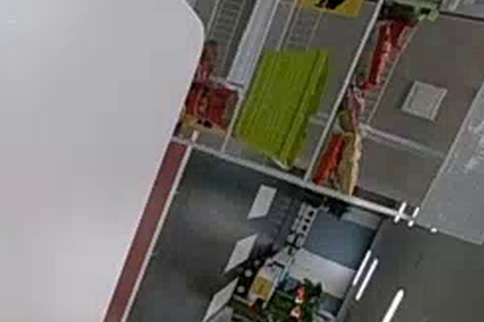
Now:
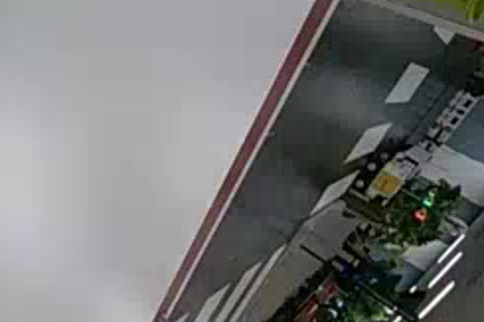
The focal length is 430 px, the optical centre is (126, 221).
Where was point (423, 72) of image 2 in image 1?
[272, 191]
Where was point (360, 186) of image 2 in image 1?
[242, 292]
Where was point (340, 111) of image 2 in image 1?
[212, 228]
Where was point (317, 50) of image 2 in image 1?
[183, 179]
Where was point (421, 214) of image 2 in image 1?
[296, 312]
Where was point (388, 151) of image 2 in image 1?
[259, 258]
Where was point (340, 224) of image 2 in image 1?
out of view
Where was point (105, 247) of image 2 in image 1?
out of view
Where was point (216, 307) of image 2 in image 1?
out of view
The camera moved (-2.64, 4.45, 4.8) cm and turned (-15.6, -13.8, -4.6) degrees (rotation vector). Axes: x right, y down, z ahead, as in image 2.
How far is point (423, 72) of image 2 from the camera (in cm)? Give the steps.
Match in image 1: (272, 191)
Lens distortion: small
Corrected for the turn = (272, 191) rotated by (15.6, 13.8, 4.6) degrees = (422, 75)
Shift in y = 75 - 72 = 3 px, too small to triangulate
Depth ≈ 602.2 cm
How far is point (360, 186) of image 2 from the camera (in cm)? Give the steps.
Match in image 1: (242, 292)
Lens distortion: small
Corrected for the turn = (242, 292) rotated by (15.6, 13.8, 4.6) degrees = (360, 189)
Shift in y = 189 - 186 = 3 px, too small to triangulate
Depth ≈ 749.7 cm
